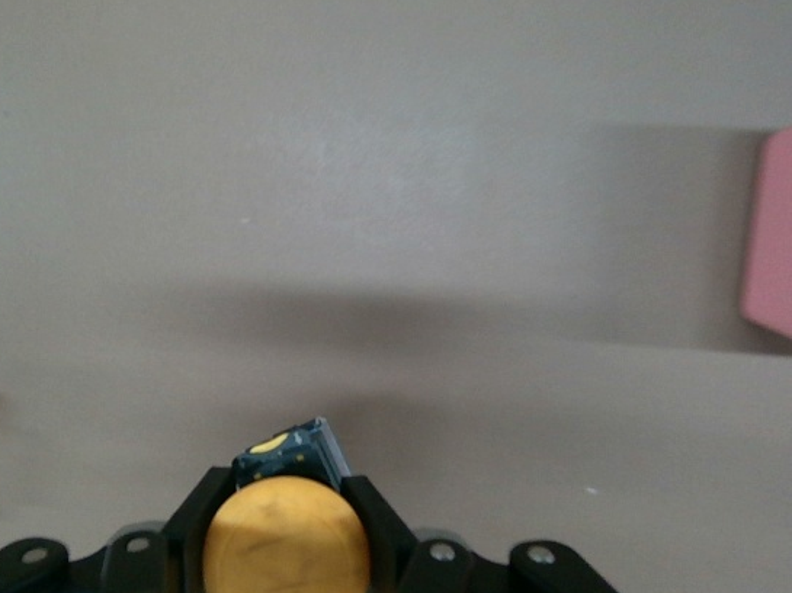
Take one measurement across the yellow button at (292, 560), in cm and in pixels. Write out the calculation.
Real size ≈ 3.8 cm
Edges: (204, 560), (368, 560)
Size in pixels = 368 − 204 = 164 px
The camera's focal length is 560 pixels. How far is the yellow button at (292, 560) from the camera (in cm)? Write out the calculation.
Distance from the camera = focal length × real size / size in pixels = 560 × 3.8 / 164 = 13.0 cm
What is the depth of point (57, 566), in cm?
10.8
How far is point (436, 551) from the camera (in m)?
0.115
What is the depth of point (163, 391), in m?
0.318
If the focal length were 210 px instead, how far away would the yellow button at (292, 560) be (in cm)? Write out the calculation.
Distance from the camera = focal length × real size / size in pixels = 210 × 3.8 / 164 = 4.9 cm
